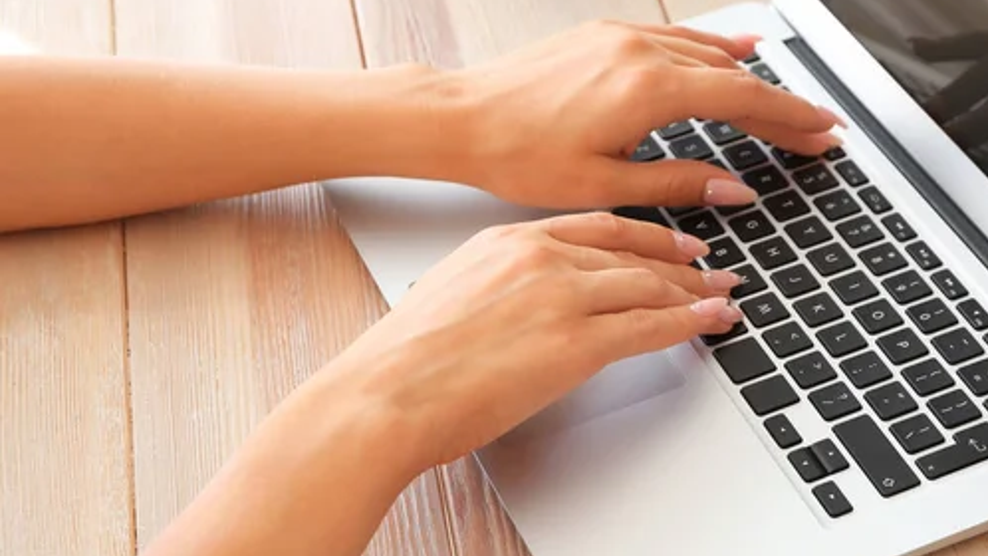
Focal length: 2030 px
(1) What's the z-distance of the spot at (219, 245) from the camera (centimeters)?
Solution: 93.0
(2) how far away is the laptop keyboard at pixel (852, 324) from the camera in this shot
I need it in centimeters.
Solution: 88.2
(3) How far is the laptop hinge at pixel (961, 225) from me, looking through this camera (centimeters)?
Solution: 92.1
